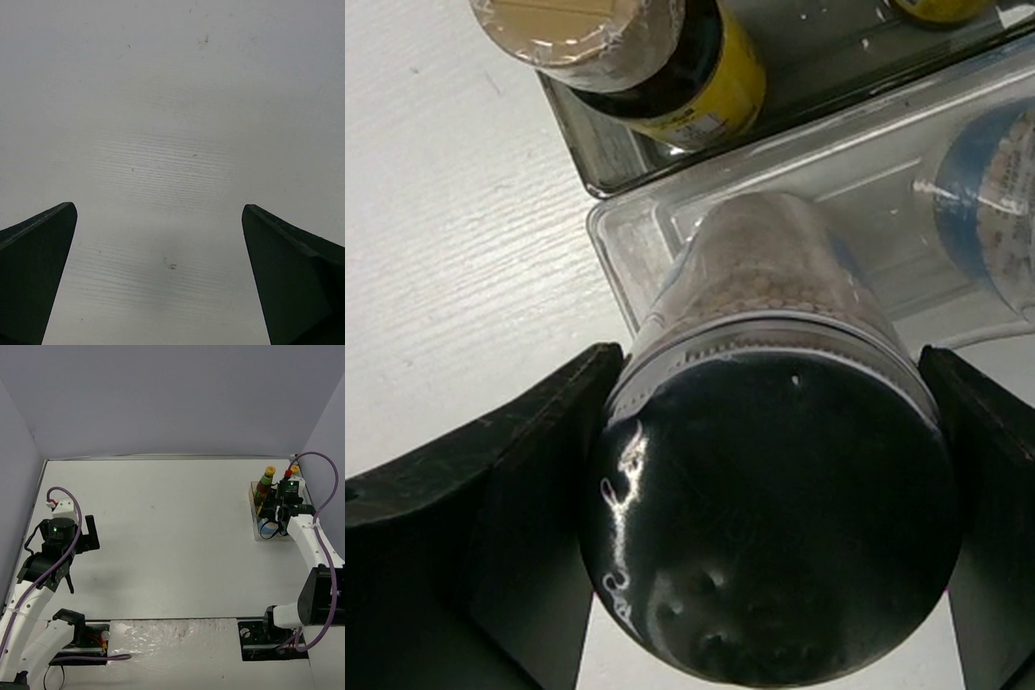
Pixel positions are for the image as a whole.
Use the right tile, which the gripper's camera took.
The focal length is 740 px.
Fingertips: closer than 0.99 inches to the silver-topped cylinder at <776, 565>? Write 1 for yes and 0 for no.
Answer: 0
